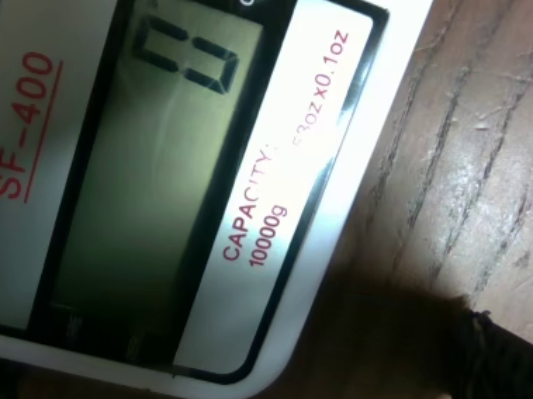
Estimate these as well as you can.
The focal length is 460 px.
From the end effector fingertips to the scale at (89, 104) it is 5.7 cm.
